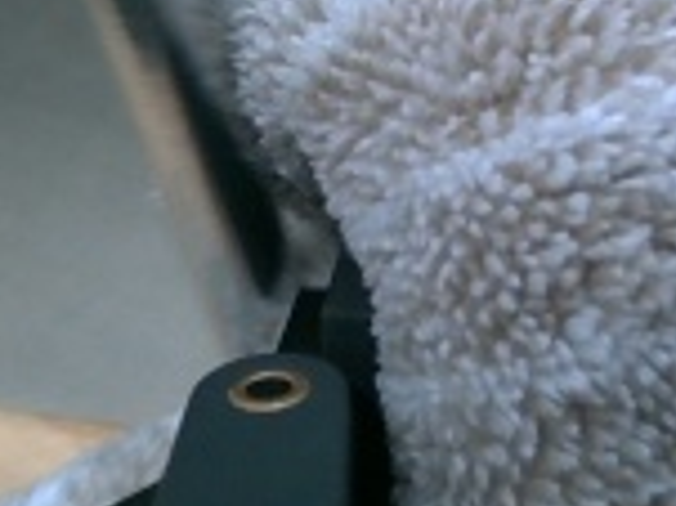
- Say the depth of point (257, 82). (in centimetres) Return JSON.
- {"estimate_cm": 9.7}
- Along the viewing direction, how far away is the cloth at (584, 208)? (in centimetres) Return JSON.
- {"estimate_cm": 7.2}
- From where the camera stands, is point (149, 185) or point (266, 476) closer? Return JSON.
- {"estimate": "point (266, 476)"}
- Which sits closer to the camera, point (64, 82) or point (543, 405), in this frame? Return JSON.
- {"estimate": "point (543, 405)"}
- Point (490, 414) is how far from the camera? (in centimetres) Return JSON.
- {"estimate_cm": 7.5}
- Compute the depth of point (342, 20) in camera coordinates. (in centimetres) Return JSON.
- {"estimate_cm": 8.5}
